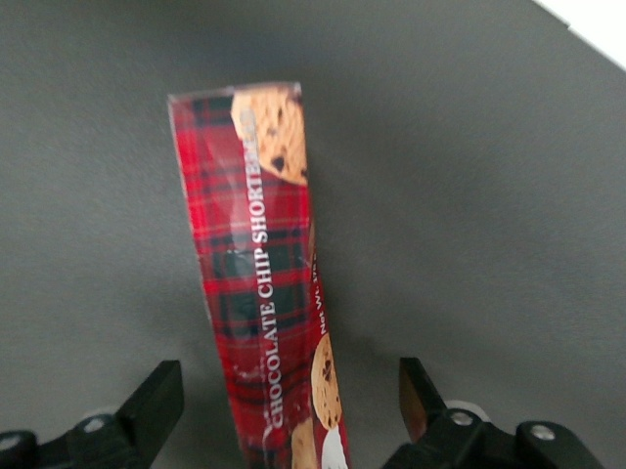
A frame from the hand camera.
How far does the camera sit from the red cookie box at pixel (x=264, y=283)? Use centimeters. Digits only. 12.0
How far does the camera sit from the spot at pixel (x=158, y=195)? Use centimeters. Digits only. 19.3
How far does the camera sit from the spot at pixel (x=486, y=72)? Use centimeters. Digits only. 21.7
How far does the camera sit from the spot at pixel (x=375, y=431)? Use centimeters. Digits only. 21.3
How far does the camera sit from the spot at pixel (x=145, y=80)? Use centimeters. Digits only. 19.1
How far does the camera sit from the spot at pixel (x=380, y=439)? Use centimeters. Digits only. 21.4
